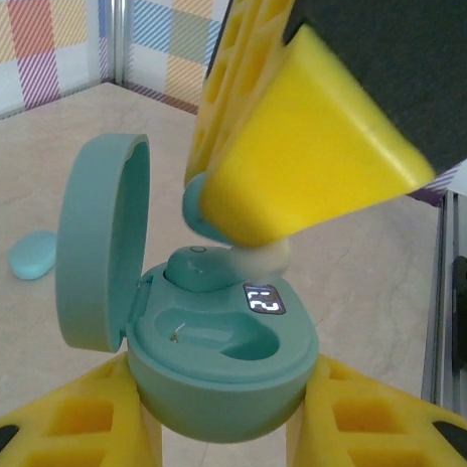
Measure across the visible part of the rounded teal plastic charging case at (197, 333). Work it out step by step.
Physical size ≈ 5.3 cm
Endpoints: (64, 197), (283, 421)
Size in the image = √((283 − 64)² + (421 − 197)²) = 313 px
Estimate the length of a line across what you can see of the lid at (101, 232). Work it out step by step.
Physical size ≈ 3.9 cm
Endpoints: (88, 349), (113, 134)
Size in the image = √((113 − 88)² + (349 − 134)²) = 216 px
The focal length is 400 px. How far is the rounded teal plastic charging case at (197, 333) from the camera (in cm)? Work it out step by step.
Distance = focal length × physical size / size in the image = 400 × 5.3 / 313 = 6.8 cm
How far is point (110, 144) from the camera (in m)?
0.070
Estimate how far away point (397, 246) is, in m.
0.565
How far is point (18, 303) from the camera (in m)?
0.387
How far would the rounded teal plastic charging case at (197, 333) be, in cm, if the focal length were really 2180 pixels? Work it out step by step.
Distance = focal length × physical size / size in the image = 2180 × 5.3 / 313 = 36.9 cm
